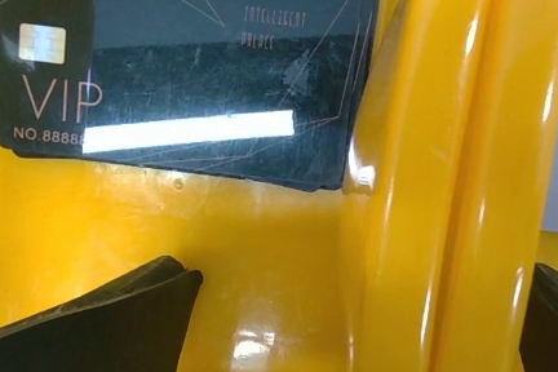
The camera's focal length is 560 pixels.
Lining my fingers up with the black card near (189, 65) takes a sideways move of 39 millimeters to the left.
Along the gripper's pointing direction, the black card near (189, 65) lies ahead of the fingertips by 31 millimeters.
